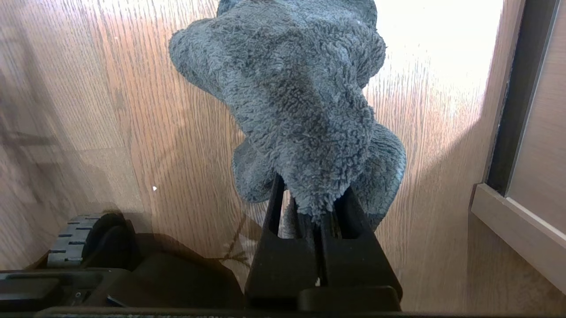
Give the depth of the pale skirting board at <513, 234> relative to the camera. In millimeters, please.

395 mm

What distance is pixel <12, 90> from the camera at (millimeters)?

438 mm

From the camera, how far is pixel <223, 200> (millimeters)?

506 mm

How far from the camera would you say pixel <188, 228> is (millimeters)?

532 mm

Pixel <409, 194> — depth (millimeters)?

485 mm

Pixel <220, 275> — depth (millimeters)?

538 mm

